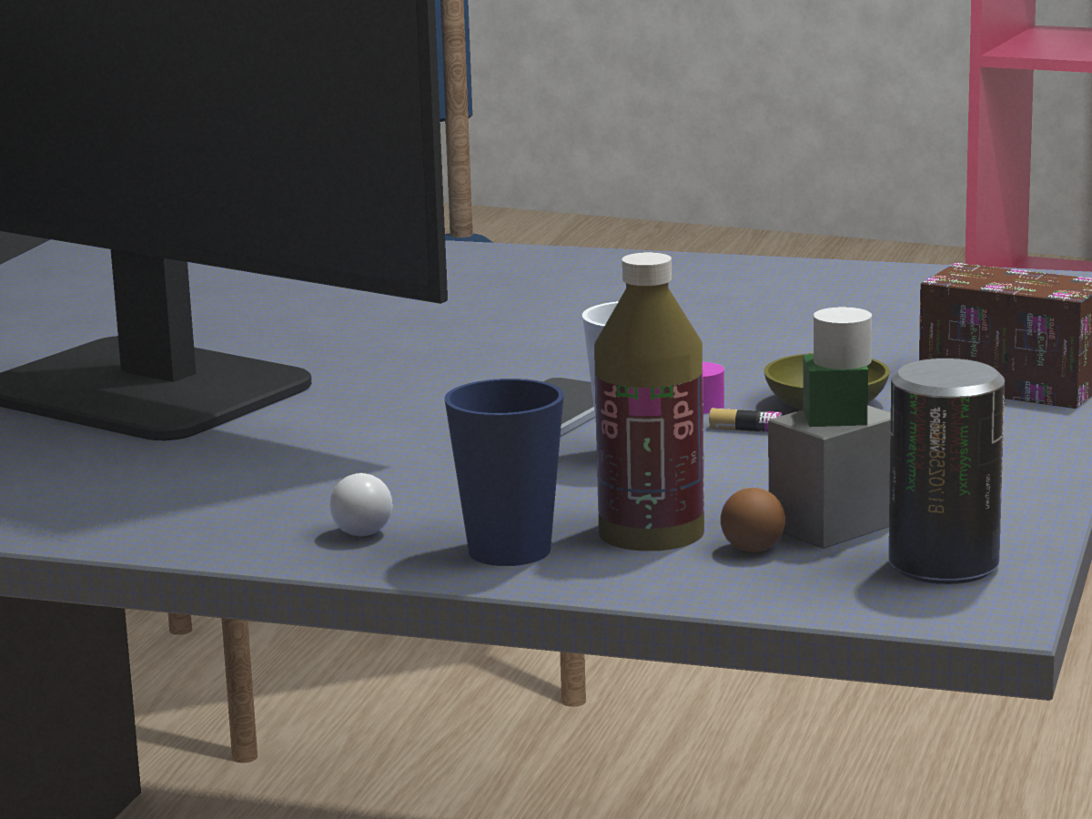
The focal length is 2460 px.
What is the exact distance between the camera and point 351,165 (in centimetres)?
168.1

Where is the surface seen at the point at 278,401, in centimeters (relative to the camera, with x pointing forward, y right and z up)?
(183.5, -20.0, 0.6)

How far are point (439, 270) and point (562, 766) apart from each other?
1089 mm

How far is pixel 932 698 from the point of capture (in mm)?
2773

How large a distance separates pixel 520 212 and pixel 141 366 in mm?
3248

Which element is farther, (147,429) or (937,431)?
(147,429)

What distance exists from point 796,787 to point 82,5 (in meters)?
1.205

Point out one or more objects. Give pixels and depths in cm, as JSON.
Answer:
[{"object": "can", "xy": [945, 470], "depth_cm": 142.9}]

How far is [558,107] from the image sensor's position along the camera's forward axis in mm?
5009

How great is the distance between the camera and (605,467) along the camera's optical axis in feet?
4.986

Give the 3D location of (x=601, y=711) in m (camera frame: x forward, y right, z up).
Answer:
(2.767, 0.062, -0.340)

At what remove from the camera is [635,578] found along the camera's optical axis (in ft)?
4.851

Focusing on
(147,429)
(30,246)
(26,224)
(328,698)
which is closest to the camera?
(147,429)

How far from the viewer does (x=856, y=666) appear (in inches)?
54.89

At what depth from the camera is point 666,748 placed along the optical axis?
8.763ft

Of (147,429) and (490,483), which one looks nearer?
(490,483)

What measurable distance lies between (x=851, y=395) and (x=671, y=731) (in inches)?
49.60

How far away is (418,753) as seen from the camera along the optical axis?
2.678 meters
